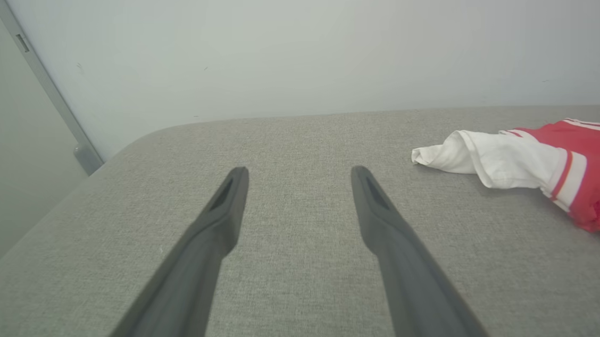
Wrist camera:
Prompt: I want to know how far the spot at (290,76) is from the camera. (Unit: m)
Response: 0.533 m

Prompt: I want to know how far the spot at (528,103) is from the camera. (Unit: m)
Response: 0.501 m

Prompt: I want to know how far the spot at (468,116) is from the camera. (Unit: m)
Response: 0.334 m

Prompt: I want to know how far the spot at (93,39) is from the camera. (Unit: m)
Response: 0.539 m

Prompt: I want to know how far the spot at (357,285) is from the camera. (Unit: m)
Response: 0.175 m

Prompt: I want to know how far the spot at (444,26) is from the camera. (Unit: m)
Response: 0.440 m

